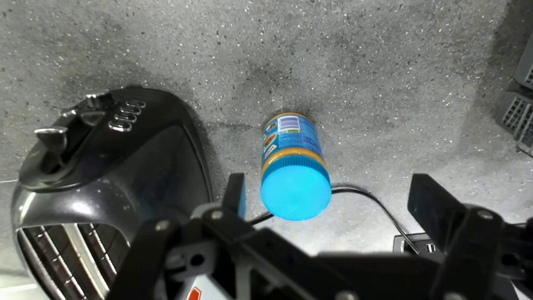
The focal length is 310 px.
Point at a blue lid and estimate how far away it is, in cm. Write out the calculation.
Position in the image: (295, 182)
Edge pixels: (261, 188), (330, 188)
Apparent size = 330 − 261 = 69 px
Real size ≈ 7.1 cm
Depth = focal length × real size / apparent size = 310 × 7.1 / 69 = 31.9 cm
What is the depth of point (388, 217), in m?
0.51
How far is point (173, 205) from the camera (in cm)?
34.8
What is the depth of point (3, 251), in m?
0.53
